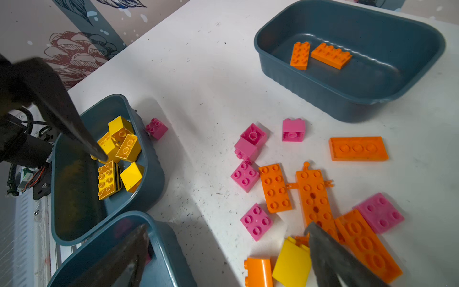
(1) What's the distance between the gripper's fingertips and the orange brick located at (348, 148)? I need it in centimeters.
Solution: I estimate 22.1 cm.
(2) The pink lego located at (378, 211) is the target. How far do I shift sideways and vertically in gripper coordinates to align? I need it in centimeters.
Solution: To line the gripper up with the pink lego located at (378, 211) in its own frame, it should move 17.4 cm to the right and 6.4 cm down.
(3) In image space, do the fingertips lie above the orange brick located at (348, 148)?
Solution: No.
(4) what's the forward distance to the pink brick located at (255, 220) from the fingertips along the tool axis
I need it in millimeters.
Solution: Still 83 mm.
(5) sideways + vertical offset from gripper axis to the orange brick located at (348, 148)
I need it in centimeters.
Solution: Move 17.2 cm to the right and 2.6 cm down.
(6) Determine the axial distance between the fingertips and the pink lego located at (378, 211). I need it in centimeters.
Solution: Roughly 6.8 cm.
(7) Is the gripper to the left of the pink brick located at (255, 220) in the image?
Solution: yes
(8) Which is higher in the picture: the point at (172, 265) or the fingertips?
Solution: The fingertips are higher in the picture.
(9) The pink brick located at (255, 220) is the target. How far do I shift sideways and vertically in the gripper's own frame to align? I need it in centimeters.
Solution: To center the pink brick located at (255, 220) on the tool axis, the gripper moves 3.7 cm to the right and 9.5 cm down.
